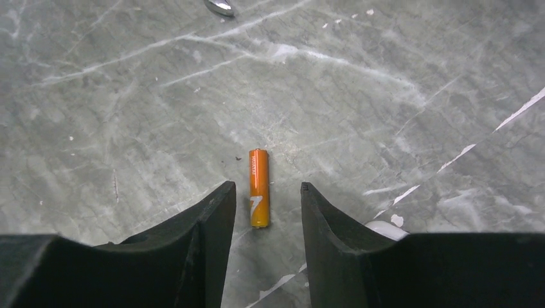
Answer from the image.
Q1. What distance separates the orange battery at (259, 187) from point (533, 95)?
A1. 0.164 m

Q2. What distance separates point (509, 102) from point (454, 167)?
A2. 0.050 m

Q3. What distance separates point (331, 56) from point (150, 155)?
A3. 0.129 m

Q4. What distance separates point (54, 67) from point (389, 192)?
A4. 0.235 m

